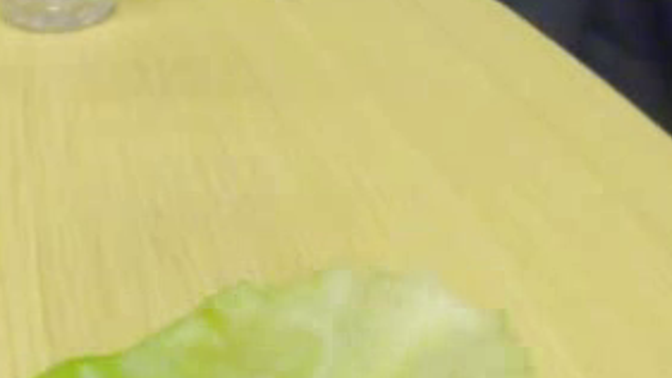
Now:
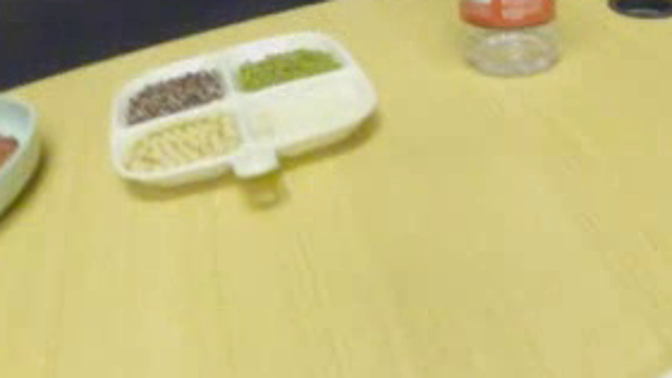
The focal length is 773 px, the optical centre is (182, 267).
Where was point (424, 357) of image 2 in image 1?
out of view
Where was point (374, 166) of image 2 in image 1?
out of view
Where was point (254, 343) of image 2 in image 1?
out of view
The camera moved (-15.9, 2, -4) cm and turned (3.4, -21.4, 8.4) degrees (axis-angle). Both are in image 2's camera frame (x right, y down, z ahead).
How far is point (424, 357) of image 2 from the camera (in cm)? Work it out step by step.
Match in image 1: out of view, so can't triangulate
Depth by eye ≈ 28.2 cm
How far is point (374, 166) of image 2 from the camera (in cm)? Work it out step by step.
Match in image 1: out of view, so can't triangulate
Depth by eye ≈ 40.6 cm
